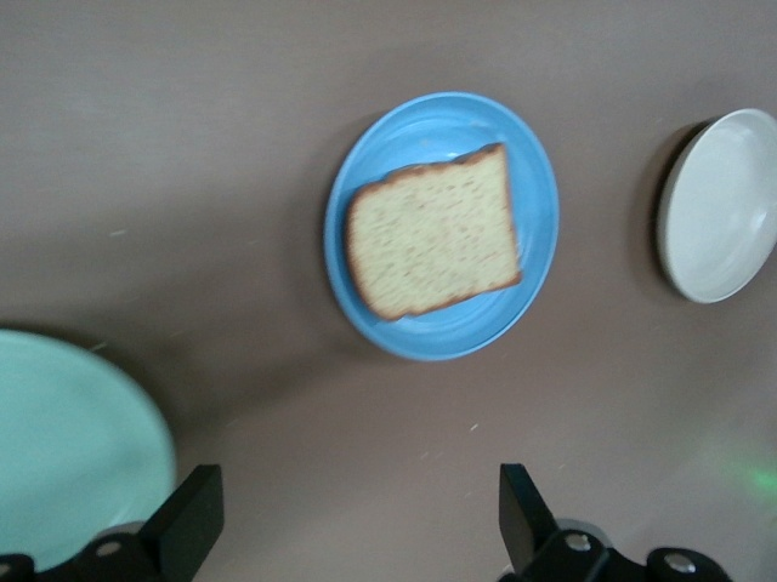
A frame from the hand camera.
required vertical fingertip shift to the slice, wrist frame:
95 millimetres up
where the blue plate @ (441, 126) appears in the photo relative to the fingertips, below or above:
above
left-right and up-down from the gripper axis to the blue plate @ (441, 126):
46 millimetres to the right / 172 millimetres up
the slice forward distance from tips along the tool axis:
198 millimetres
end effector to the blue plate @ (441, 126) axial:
201 millimetres
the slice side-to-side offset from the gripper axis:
38 millimetres to the right
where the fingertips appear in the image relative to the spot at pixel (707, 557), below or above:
above
